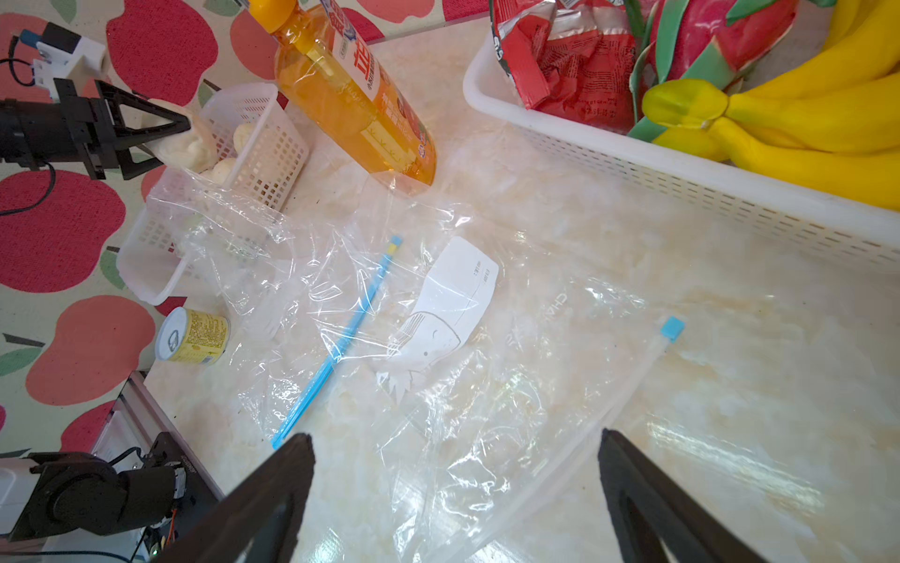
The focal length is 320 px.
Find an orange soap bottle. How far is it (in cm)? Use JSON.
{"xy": [333, 79], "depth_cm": 28.0}
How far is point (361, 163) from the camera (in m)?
0.364
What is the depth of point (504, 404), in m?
0.279
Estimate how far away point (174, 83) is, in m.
0.575
